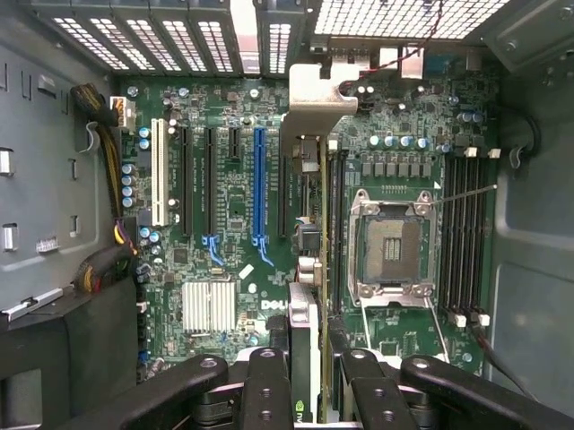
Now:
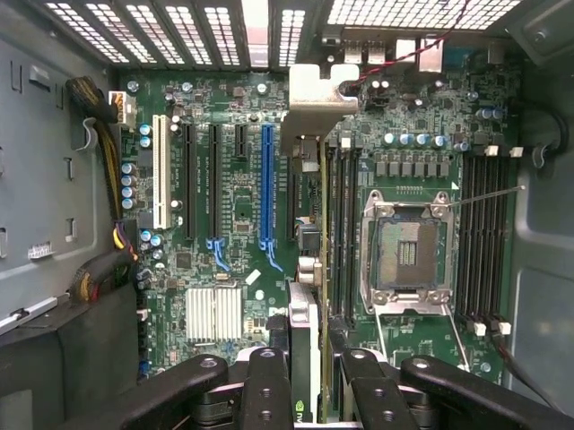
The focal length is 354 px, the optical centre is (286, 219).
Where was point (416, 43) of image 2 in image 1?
[398, 51]
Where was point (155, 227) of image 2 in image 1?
[154, 224]
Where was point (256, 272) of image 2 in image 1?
[249, 267]
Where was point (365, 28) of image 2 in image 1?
[350, 37]
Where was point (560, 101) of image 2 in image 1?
[533, 106]
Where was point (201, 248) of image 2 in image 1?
[197, 244]
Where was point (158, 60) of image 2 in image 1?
[156, 67]
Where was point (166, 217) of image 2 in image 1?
[164, 214]
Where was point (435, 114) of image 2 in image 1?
[418, 117]
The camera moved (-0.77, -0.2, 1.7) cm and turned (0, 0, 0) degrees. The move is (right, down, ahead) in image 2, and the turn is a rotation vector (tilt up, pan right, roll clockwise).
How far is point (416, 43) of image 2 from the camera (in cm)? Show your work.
Same point in image 1: (398, 51)
Lens distortion: small
Corrected for the turn = (398, 51) rotated by (0, 0, 0) degrees = (398, 51)
Disparity in x = 398 − 416 = -18 px
Pixels from centre = 398 − 286 = 112 px
Depth = (focal length × move right − pixels from centre × move ahead) ÷ disparity = (354 × (-0.77) − 112 × 1.7) ÷ (-18) = (-272.58 − 190.4) ÷ (-18) = -462.98 ÷ (-18) = 25.7 cm
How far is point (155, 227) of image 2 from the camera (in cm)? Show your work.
Same point in image 1: (154, 224)
Lens distortion: small
Corrected for the turn = (154, 224) rotated by (0, 0, 0) degrees = (154, 224)
Disparity in y = 224 − 227 = -3 px, too small to triangulate
Depth ≈ 27.2 cm
